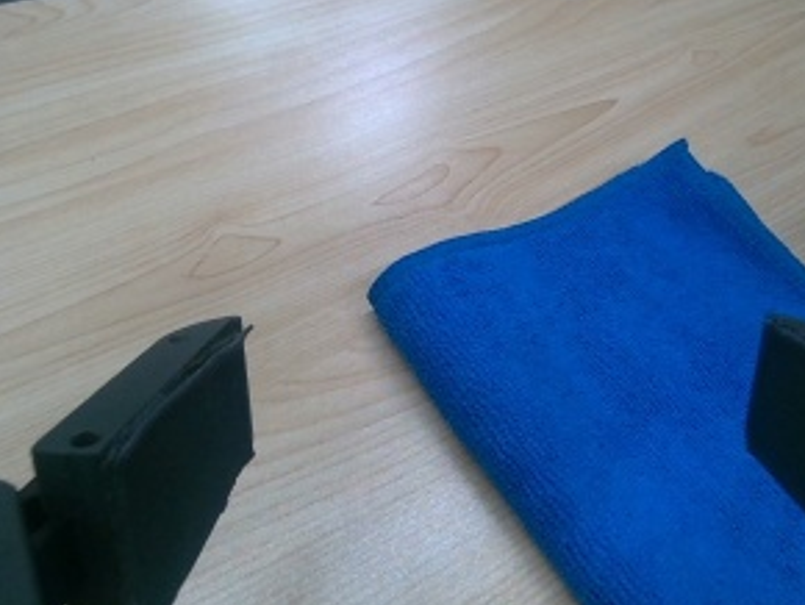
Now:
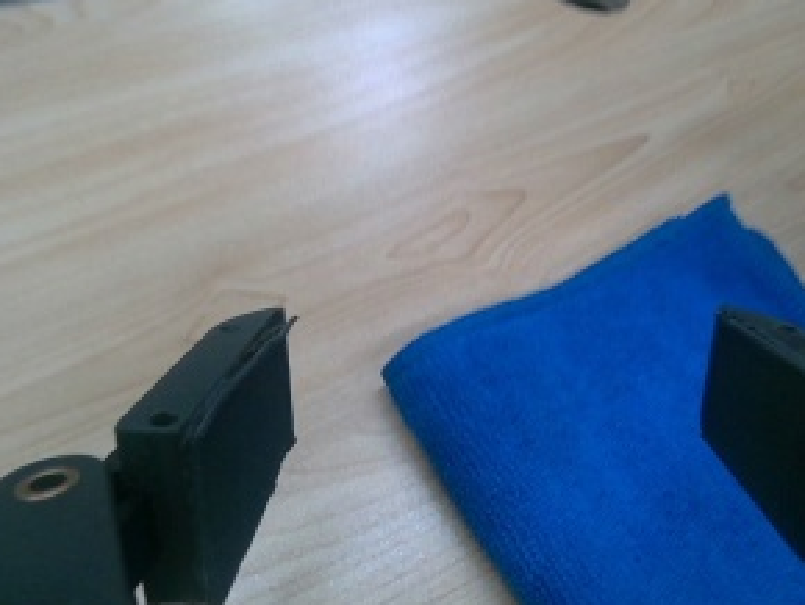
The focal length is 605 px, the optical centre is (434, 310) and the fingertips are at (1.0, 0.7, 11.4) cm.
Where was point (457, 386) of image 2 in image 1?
[434, 299]
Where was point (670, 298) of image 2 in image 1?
[635, 232]
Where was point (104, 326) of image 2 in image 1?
[115, 265]
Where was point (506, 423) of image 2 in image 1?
[479, 328]
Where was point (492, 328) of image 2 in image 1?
[467, 252]
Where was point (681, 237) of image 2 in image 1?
[645, 179]
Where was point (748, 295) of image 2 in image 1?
[709, 231]
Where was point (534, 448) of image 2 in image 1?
[504, 349]
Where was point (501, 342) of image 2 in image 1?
[475, 264]
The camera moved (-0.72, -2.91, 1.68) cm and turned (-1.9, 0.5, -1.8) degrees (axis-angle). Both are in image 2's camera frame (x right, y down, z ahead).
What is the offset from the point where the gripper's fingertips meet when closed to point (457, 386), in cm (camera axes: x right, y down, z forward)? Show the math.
Match in image 1: (434, 299)
Lens distortion: small
Without the rotation = (434, 299) rotated by (1.9, -0.5, 1.8) degrees = (429, 279)
Parallax in y = 279 - 386 = -107 px
Pixels from centre = 279 - 310 = -31 px
Depth = (focal length * move down - pixels from centre * move ahead) / parallax = (605 * (-2.91) - (-31) * 1.68) / (-107) = (-1760.55 - (-52.08)) / (-107) = -1708.47 / (-107) = 16.0 cm
Right of the camera = (x - centre x) * depth / focal length = (457 - 434) * 16.0 / 605 = 0.6 cm
Down from the camera = (y - centre y) * depth / focal length = (386 - 310) * 16.0 / 605 = 2.0 cm
From the fingertips = (right, down, depth) - fingertips = (0.6, 2.0, 16.0) - (1.0, 0.7, 11.4) = (-0.4, 1.3, 4.6) cm
Between the fingers? no
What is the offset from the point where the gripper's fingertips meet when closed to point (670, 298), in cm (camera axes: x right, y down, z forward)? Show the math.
Match in image 1: (635, 232)
Lens distortion: small
Without the rotation = (635, 232) rotated by (1.9, -0.5, 1.8) degrees = (633, 218)
Parallax in y = 218 - 298 = -80 px
Pixels from centre = 218 - 310 = -92 px
Depth = (focal length * move down - pixels from centre * move ahead) / parallax = (605 * (-2.91) - (-92) * 1.68) / (-80) = (-1760.55 - (-154.56)) / (-80) = -1605.99 / (-80) = 20.1 cm
Right of the camera = (x - centre x) * depth / focal length = (670 - 434) * 20.1 / 605 = 7.8 cm
Down from the camera = (y - centre y) * depth / focal length = (298 - 310) * 20.1 / 605 = -0.4 cm
From the fingertips = (right, down, depth) - fingertips = (7.8, -0.4, 20.1) - (1.0, 0.7, 11.4) = (6.8, -1.1, 8.7) cm
Between the fingers? no
